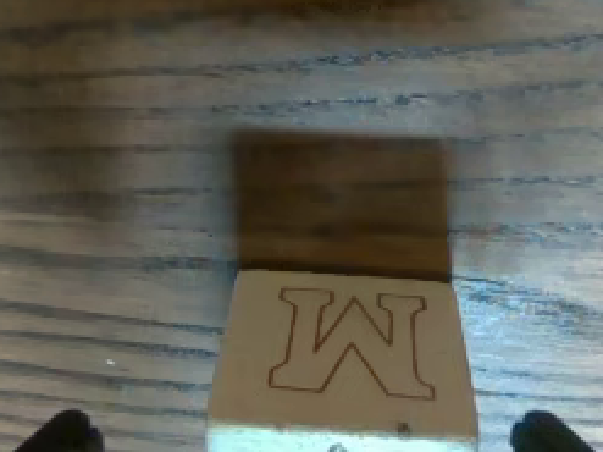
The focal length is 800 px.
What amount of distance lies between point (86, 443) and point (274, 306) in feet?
0.094

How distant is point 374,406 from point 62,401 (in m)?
0.062

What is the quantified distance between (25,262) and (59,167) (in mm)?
17

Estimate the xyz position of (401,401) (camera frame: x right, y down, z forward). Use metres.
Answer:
(0.011, 0.020, 0.091)

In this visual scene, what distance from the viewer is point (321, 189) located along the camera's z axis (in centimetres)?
10.6

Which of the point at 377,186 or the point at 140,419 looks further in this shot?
the point at 140,419

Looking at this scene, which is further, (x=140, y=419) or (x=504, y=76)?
(x=140, y=419)

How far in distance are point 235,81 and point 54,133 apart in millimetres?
26

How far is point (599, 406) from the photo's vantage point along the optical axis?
0.122 metres

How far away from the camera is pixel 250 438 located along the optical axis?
0.088 m

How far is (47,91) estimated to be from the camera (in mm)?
102

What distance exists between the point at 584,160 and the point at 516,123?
0.034 feet

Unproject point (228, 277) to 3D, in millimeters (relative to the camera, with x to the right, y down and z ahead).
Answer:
(-11, 7, 115)

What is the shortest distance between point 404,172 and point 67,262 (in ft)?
0.165

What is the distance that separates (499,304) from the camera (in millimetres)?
114

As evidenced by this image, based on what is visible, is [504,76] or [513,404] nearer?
[504,76]

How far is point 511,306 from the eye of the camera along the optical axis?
0.114 metres

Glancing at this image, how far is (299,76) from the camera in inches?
3.87

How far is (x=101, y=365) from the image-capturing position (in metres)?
0.125

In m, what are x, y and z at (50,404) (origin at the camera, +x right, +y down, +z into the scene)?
(-0.041, 0.029, 0.130)

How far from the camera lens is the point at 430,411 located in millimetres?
90
